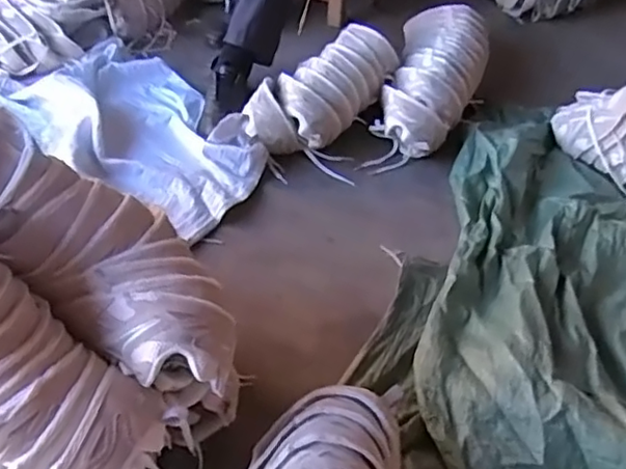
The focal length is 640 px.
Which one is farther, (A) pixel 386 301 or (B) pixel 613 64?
(B) pixel 613 64

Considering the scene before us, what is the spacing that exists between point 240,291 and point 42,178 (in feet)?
1.446

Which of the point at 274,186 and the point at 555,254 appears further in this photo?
the point at 274,186

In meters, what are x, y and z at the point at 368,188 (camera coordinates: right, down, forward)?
(0.113, -0.095, 1.319)

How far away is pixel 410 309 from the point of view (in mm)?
1044

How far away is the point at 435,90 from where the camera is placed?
133.8 centimetres

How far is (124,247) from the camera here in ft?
2.382

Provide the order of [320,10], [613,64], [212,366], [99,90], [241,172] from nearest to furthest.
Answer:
[212,366] < [241,172] < [99,90] < [320,10] < [613,64]

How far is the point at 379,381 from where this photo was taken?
0.938 metres

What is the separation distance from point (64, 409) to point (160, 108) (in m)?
0.957

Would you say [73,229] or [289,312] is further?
[289,312]

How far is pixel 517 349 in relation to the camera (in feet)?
2.937

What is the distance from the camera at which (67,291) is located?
0.714 metres

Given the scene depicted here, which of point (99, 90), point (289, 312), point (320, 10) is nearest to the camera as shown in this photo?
point (289, 312)

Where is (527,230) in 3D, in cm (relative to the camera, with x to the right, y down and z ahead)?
(39.5, -0.7, 117.8)

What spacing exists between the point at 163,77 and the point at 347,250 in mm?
700

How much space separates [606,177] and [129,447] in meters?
1.102

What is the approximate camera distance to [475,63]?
149.6 cm

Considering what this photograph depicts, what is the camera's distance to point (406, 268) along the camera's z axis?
1.114m

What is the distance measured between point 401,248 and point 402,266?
55 mm

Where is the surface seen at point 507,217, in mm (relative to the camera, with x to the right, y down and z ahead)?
(358, -32, 1180)

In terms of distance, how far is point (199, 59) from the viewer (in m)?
1.696

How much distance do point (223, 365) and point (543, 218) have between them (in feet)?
2.456
